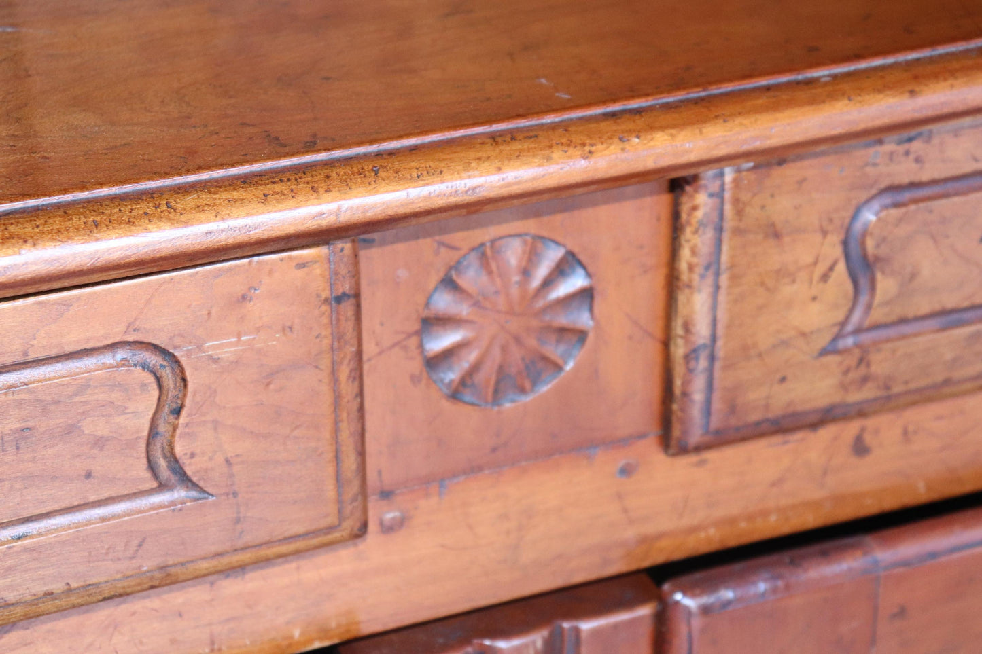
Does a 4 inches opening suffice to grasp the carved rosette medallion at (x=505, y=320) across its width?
Yep
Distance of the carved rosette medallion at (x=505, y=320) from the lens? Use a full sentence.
Relative to the camera, the carved rosette medallion at (x=505, y=320) sits at a depth of 26.1 inches.
